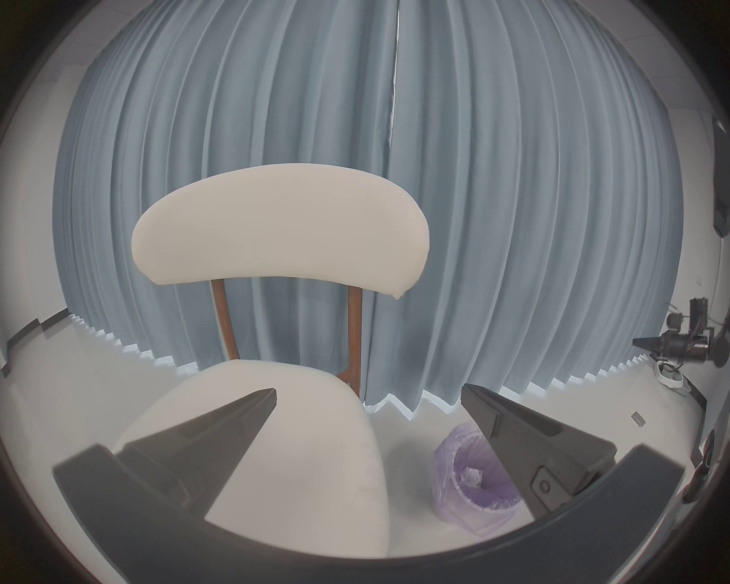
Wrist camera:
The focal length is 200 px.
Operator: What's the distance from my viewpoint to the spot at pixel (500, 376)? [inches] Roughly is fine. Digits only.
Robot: 27
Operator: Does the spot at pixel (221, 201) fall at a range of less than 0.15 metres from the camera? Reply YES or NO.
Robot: NO
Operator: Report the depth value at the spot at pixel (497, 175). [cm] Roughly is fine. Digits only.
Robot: 47
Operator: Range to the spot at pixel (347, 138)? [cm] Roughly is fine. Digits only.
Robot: 44
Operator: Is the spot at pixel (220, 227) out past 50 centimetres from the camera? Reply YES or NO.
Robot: NO
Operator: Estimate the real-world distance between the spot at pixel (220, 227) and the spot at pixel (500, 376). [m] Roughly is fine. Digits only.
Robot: 1.02
